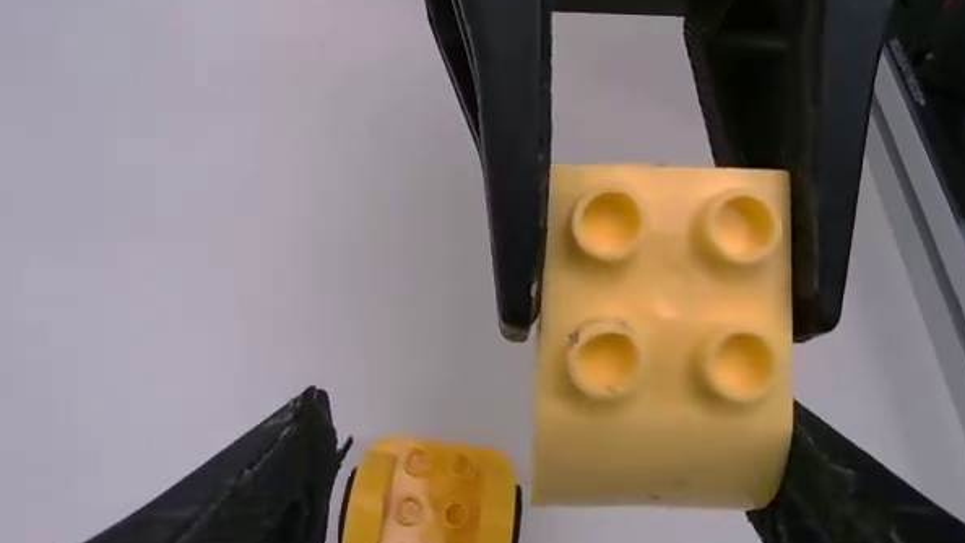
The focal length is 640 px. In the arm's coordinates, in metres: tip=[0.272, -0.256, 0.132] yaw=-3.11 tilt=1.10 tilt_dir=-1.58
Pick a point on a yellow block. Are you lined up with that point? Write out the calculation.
Yellow block: at (665, 337)
Spot straight below the gripper: (537, 426)
Error right in the image ≈ 0.013 m
Error up in the image ≈ 0.004 m
Image right, in the arm's axes = (cos(yaw), sin(yaw)) = (cos(-3.11), sin(-3.11)) = (-1.000, -0.032)
Image up, in the arm's axes = (-sin(yaw), cos(yaw)) = (0.032, -1.000)
Move = error right · image right + error up · image up = 0.013 · (-1.000, -0.032) + 0.004 · (0.032, -1.000) = (-0.013, -0.004) m
Target = tip + move = (0.272, -0.256) + (-0.013, -0.004) = (0.259, -0.260) m
Distance to move = √((-0.013)² + (-0.004)²) = 0.014 m
Lined up (within 0.02 m)? 0.014 < 0.02, so yes
